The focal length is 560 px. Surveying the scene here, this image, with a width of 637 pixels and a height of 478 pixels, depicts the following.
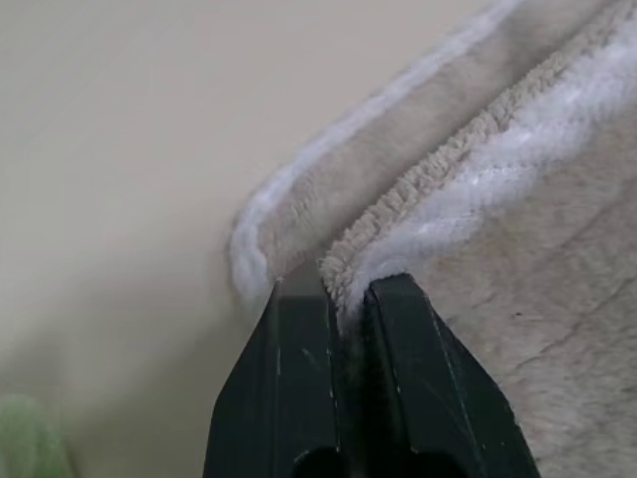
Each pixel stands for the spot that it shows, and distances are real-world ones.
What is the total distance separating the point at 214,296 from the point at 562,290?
0.228 feet

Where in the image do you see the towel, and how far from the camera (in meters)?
(569, 243), 0.104 meters

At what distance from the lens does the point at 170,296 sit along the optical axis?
12.8 centimetres

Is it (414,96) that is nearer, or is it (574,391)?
(574,391)

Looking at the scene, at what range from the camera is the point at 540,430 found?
0.091 m

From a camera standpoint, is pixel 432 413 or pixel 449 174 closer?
pixel 432 413

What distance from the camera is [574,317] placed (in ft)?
0.325

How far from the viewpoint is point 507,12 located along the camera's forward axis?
135 mm

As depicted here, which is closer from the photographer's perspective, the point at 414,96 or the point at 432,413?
the point at 432,413

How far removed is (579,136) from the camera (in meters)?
0.110

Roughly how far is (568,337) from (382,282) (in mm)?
37

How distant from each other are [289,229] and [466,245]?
35mm

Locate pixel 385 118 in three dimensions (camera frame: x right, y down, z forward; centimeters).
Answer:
(1.5, -2.7, 12.6)

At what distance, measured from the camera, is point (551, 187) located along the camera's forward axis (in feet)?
0.353

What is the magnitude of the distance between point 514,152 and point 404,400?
0.203ft

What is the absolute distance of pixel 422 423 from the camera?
0.063m

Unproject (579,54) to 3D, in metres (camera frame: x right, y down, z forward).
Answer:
(0.052, -0.037, 0.114)

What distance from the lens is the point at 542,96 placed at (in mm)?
110
